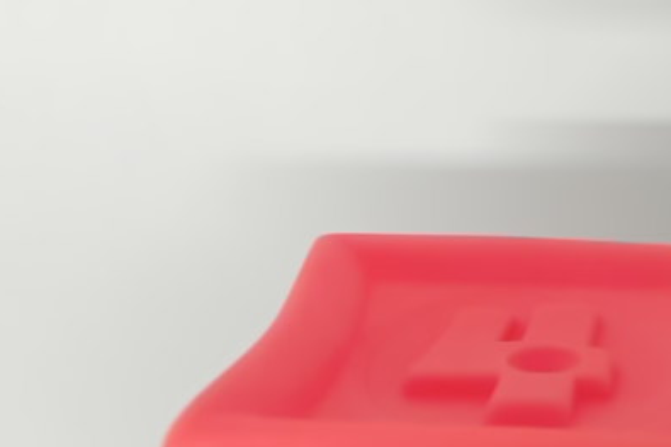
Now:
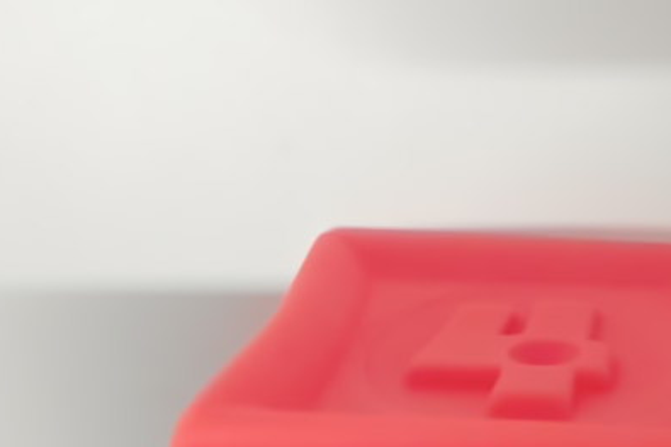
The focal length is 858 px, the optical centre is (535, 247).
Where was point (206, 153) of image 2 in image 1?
[345, 91]
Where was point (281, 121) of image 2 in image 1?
[387, 73]
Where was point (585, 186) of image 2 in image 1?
[556, 110]
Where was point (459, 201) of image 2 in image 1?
[486, 118]
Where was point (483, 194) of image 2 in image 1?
[499, 115]
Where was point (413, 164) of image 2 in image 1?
[460, 97]
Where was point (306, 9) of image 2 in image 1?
[404, 10]
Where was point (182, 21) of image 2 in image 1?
[336, 17]
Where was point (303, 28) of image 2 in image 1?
[402, 21]
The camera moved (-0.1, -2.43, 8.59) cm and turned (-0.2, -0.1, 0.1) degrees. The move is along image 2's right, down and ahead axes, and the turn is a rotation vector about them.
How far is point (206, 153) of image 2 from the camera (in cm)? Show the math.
Same point in image 1: (345, 91)
Lens distortion: small
Corrected for the turn = (345, 91) rotated by (0.2, 0.1, -0.1) degrees = (346, 88)
Parallax in x = 346 − 206 = 140 px
Pixels from centre = 346 − 535 = -189 px
Depth = (focal length × move right − pixels from centre × move ahead) ÷ parallax = (858 × (-0.1) − (-189) × 8.59) ÷ 140 = (-85.8 − (-1623.51)) ÷ 140 = 1537.71 ÷ 140 = 11.0 cm
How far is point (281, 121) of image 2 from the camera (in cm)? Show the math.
Same point in image 1: (387, 73)
Lens distortion: small
Corrected for the turn = (387, 73) rotated by (0.2, 0.1, -0.1) degrees = (388, 70)
Parallax in x = 388 − 281 = 107 px
Pixels from centre = 388 − 535 = -147 px
Depth = (focal length × move right − pixels from centre × move ahead) ÷ parallax = (858 × (-0.1) − (-147) × 8.59) ÷ 107 = (-85.8 − (-1262.73)) ÷ 107 = 1176.93 ÷ 107 = 11.0 cm
